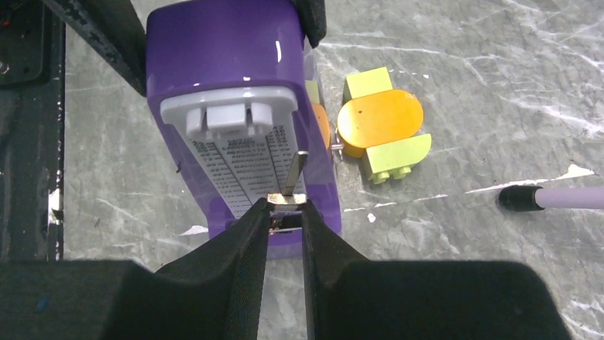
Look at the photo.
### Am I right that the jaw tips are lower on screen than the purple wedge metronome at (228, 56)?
Yes.

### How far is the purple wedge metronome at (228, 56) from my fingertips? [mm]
Around 84 millimeters to the purple wedge metronome.

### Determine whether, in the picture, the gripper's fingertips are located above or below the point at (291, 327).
In the picture, the gripper's fingertips are above the point at (291, 327).

